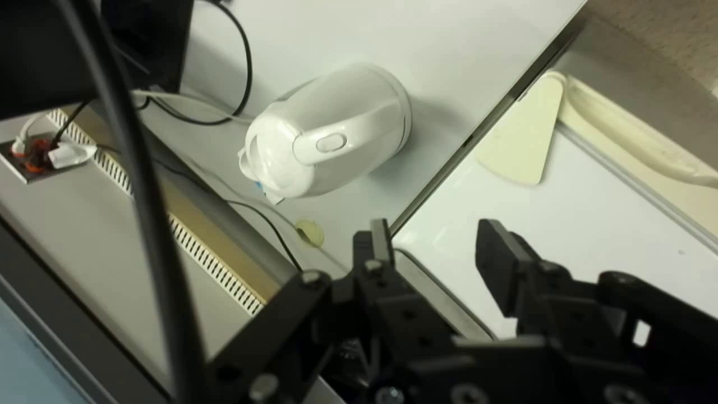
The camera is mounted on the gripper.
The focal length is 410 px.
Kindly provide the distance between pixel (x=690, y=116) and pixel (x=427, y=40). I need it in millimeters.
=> 382 millimeters
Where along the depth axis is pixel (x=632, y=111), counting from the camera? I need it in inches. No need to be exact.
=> 16 inches
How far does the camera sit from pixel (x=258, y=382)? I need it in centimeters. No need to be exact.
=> 8 centimeters
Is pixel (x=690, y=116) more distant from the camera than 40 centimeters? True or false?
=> true
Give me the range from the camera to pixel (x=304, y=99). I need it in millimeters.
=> 563 millimeters
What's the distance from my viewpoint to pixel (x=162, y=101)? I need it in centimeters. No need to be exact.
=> 105 centimeters
